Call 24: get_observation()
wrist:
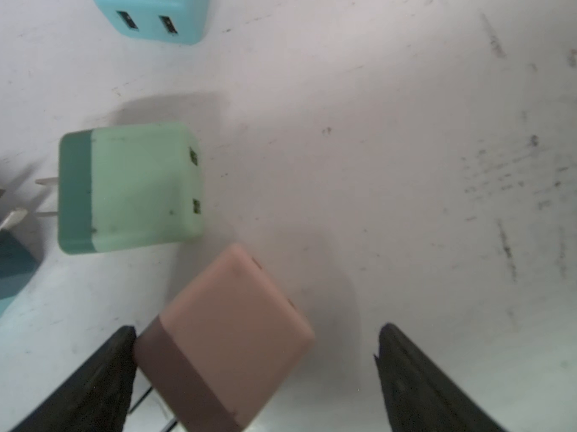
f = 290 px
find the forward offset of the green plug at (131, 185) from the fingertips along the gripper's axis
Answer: ~2.4 cm
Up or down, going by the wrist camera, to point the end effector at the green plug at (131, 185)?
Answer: up
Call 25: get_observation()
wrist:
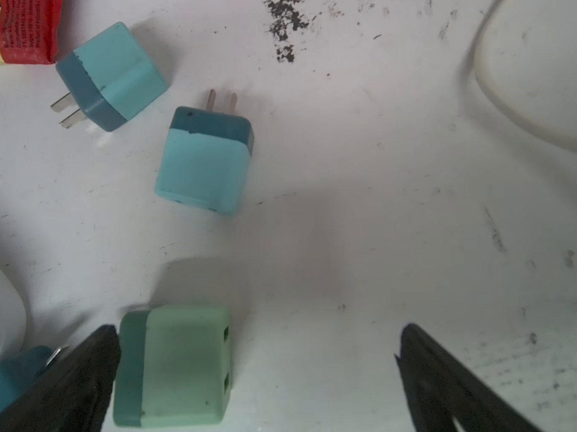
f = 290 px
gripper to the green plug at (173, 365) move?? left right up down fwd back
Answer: left 3.5 cm, then down 3.2 cm, then forward 1.1 cm
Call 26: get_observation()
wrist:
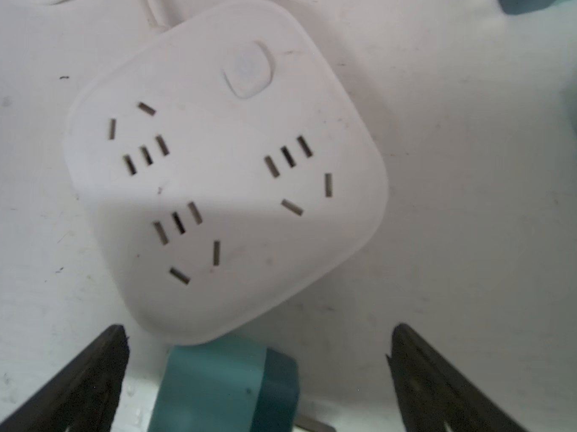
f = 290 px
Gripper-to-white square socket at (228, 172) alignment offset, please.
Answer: left 0.9 cm, then up 4.5 cm
